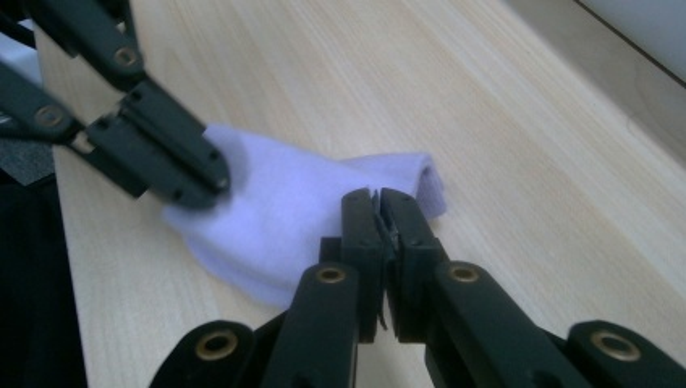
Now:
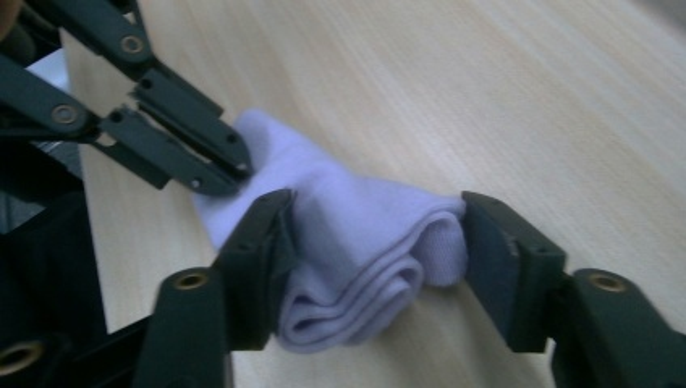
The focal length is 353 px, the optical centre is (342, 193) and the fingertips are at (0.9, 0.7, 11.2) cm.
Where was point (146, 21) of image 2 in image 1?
[137, 26]
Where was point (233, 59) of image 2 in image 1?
[225, 64]
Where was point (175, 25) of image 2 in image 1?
[165, 26]
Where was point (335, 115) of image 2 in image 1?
[324, 126]
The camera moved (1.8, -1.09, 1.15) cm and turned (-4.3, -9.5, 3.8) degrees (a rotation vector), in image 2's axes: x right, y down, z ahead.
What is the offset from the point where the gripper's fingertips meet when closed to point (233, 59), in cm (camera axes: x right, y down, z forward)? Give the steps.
Match in image 1: (225, 64)
Lens distortion: small
Corrected for the turn = (225, 64) rotated by (4.3, 9.5, -3.8) degrees = (276, 45)
Shift in x = 276 - 233 = 43 px
Pixels from centre = 276 - 342 = -66 px
Depth = (focal length * move right - pixels from centre * move ahead) / shift = (353 * 1.8 - (-66) * 1.15) / 43 = (635.4 - (-75.9)) / 43 = 711.3 / 43 = 16.5 cm
Right of the camera = (x - centre x) * depth / focal length = (233 - 342) * 16.5 / 353 = -5.1 cm
Down from the camera = (y - centre y) * depth / focal length = (59 - 193) * 16.5 / 353 = -6.3 cm
From the fingertips = (right, down, depth) - fingertips = (-5.1, -6.3, 16.5) - (0.9, 0.7, 11.2) = (-6.0, -7.0, 5.3) cm
Would the fingertips close on that exact spot? no
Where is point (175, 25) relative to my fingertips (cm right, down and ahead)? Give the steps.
Match in image 1: (165, 26)
Lens distortion: small
Corrected for the turn = (165, 26) rotated by (4.3, 9.5, -3.8) degrees = (217, 15)
Shift in x = 217 - 175 = 42 px
Pixels from centre = 217 - 342 = -125 px
Depth = (focal length * move right - pixels from centre * move ahead) / shift = (353 * 1.8 - (-125) * 1.15) / 42 = (635.4 - (-143.75)) / 42 = 779.15 / 42 = 18.6 cm
Right of the camera = (x - centre x) * depth / focal length = (175 - 342) * 18.6 / 353 = -8.8 cm
Down from the camera = (y - centre y) * depth / focal length = (25 - 193) * 18.6 / 353 = -8.9 cm
From the fingertips = (right, down, depth) - fingertips = (-8.8, -8.9, 18.6) - (0.9, 0.7, 11.2) = (-9.7, -9.6, 7.4) cm
Would the fingertips close on that exact spot? no
